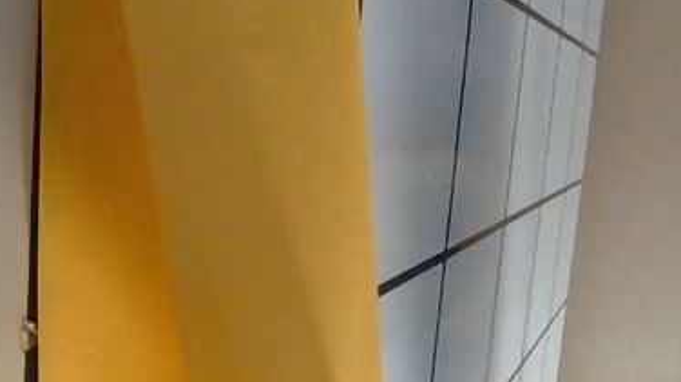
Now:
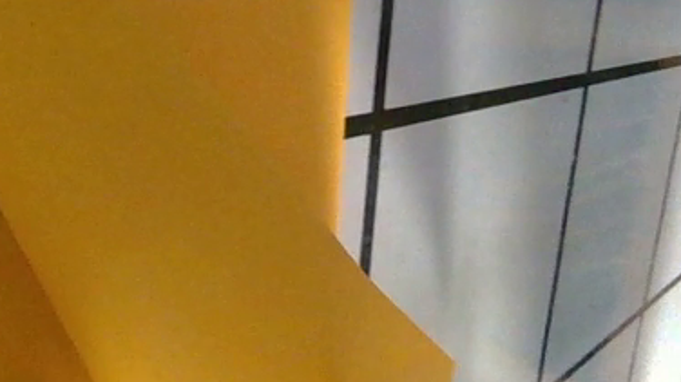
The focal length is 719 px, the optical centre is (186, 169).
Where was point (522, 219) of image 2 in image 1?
[409, 368]
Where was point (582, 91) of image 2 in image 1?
[442, 265]
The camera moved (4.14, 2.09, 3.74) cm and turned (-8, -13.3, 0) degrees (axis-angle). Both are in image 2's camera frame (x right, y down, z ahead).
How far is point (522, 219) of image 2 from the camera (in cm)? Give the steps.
Same point in image 1: (409, 368)
Lens distortion: small
With the camera's turn undone = (409, 368) rotated by (8, 13.3, 0) degrees = (600, 278)
Shift in x = 600 - 522 = 78 px
Pixels from centre = 600 - 186 = 414 px
Depth = (focal length × move right - pixels from centre × move ahead) / shift = (719 × 4.14 - 414 × 3.74) / 78 = (2976.66 - 1548.36) / 78 = 1428.3 / 78 = 18.3 cm
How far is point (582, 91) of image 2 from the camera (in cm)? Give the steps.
Same point in image 1: (442, 265)
Lens distortion: small
With the camera's turn undone = (442, 265) rotated by (8, 13.3, 0) degrees = (648, 169)
Shift in y = 169 - 91 = 78 px
Pixels from centre = 169 - 169 = 0 px
Depth = (focal length × move down - pixels from centre × move ahead) / shift = (719 × 2.09 - 0 × 3.74) / 78 = (1502.71 - 0) / 78 = 1502.71 / 78 = 19.3 cm
